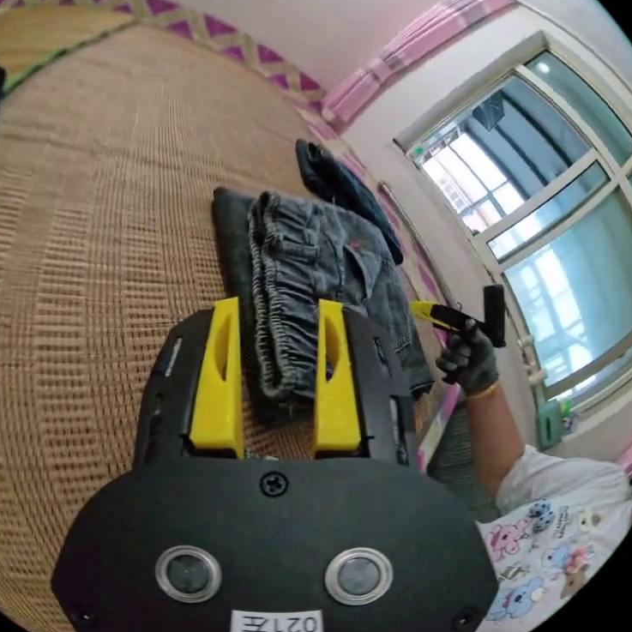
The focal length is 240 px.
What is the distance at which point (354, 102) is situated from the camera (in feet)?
4.347

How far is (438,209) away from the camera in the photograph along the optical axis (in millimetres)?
1224

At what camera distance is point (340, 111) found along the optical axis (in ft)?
4.547

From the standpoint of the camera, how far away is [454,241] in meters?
1.198

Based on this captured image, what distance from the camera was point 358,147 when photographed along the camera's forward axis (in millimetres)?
1463

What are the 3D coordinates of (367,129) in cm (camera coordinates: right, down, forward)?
(41.0, -130.2, 140.0)

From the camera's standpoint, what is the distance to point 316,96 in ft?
4.806

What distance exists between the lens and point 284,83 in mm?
1253

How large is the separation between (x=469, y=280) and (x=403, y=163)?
818mm

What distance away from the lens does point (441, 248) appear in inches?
48.88

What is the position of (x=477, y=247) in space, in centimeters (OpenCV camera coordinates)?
(89.9, -35.5, 115.1)

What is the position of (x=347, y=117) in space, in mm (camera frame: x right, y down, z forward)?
(286, -1459, 1427)

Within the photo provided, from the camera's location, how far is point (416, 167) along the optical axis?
49.68 inches
